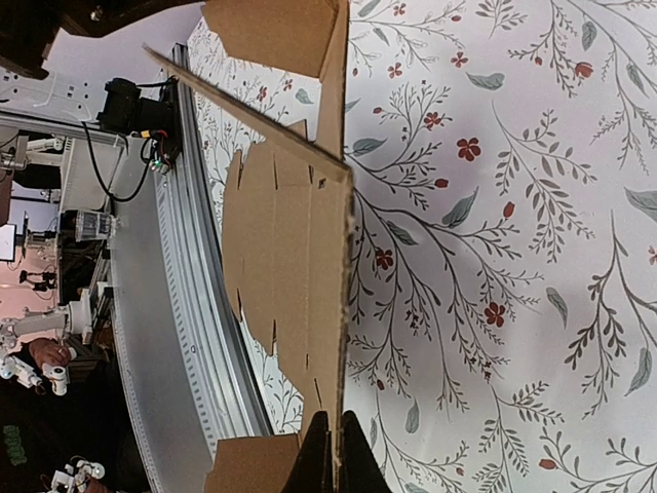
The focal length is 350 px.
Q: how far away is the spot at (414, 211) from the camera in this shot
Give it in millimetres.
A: I'd say 233 millimetres.
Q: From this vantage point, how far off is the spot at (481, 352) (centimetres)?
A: Roughly 19.3 centimetres.
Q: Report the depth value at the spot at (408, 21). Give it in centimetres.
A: Its depth is about 24.1 centimetres.
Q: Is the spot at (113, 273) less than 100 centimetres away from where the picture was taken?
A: yes
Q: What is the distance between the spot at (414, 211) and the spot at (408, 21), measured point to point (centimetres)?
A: I get 16.0 centimetres.
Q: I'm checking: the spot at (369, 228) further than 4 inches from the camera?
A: yes
